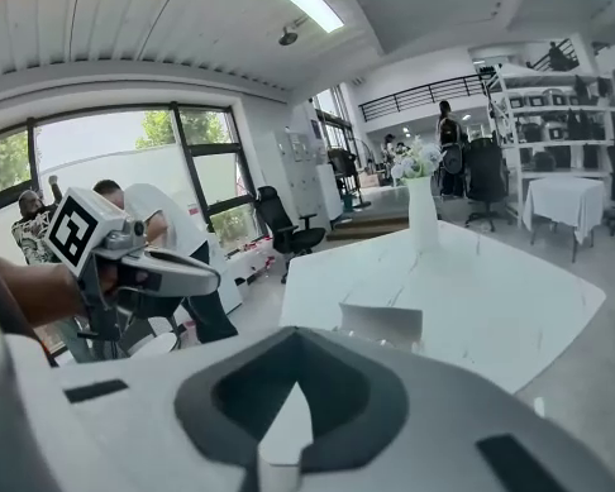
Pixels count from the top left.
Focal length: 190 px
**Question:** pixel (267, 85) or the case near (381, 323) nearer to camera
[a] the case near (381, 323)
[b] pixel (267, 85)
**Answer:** [a]

